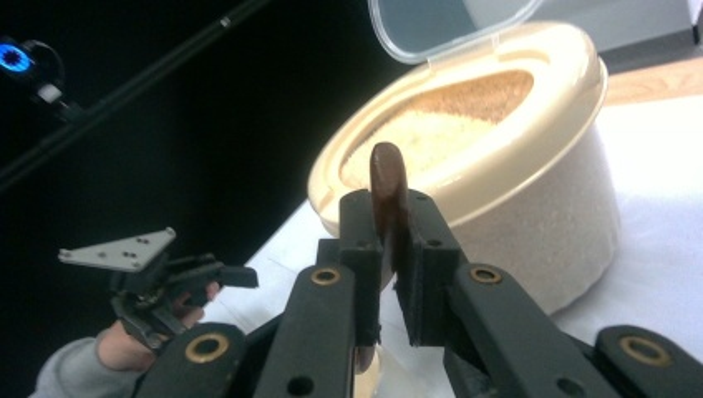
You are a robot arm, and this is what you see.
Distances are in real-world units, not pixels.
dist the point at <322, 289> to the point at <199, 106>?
~1208 millimeters
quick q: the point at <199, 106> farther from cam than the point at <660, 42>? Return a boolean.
false
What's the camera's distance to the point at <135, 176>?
~1051 millimeters
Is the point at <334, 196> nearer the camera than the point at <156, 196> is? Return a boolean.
true
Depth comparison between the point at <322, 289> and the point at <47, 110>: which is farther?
the point at <47, 110>
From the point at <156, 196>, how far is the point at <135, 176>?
~82 millimeters
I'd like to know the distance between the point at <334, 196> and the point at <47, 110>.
~1084 millimeters
